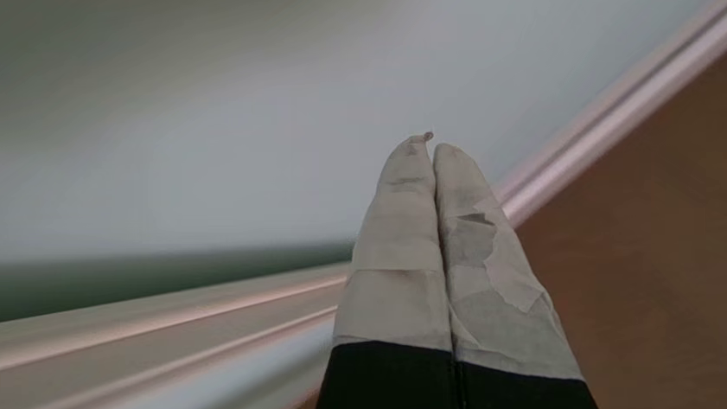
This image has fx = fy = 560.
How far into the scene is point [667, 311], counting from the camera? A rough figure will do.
approx. 29 in
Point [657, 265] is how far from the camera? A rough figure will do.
approx. 29 in
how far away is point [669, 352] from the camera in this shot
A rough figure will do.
approx. 29 in
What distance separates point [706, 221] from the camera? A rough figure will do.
approx. 28 in
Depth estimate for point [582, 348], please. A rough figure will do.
approx. 30 in
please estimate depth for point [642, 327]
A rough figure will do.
approx. 29 in
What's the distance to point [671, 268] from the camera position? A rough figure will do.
approx. 29 in
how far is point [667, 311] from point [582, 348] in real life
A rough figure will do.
approx. 5 in
